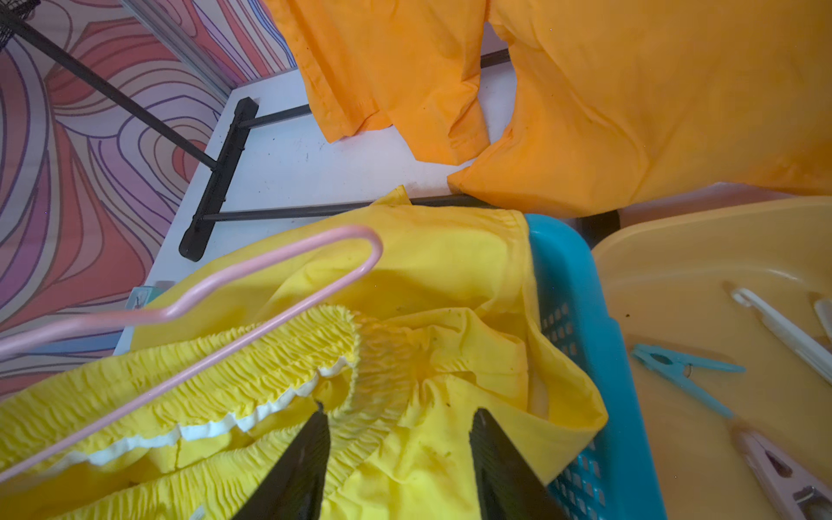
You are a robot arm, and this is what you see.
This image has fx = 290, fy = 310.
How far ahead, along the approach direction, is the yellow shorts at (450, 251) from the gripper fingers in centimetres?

roughly 10.0 centimeters

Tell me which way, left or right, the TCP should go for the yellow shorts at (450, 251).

right

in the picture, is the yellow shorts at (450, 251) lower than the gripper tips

no

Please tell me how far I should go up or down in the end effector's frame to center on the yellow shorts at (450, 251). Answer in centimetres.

1.2 centimeters up

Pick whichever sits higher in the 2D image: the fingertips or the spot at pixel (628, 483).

the fingertips

